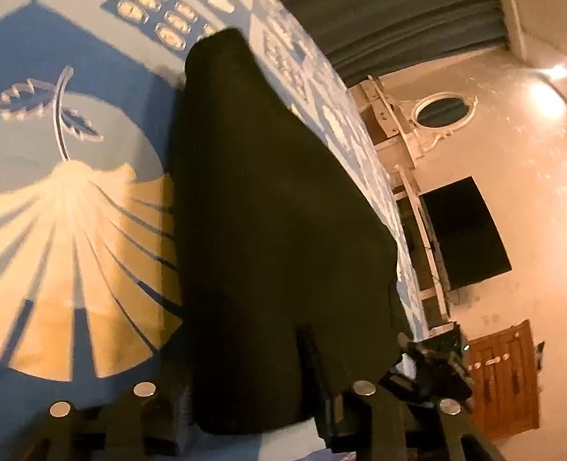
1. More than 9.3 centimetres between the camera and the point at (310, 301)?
yep
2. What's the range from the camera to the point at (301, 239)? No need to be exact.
approximately 16 centimetres
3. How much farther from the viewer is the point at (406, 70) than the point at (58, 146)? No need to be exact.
approximately 286 centimetres
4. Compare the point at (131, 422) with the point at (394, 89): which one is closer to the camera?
the point at (131, 422)
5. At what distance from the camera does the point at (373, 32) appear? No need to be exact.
approximately 255 centimetres
